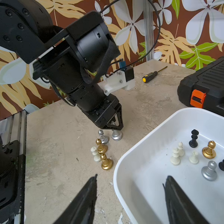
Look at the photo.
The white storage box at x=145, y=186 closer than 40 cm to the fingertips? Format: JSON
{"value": true}
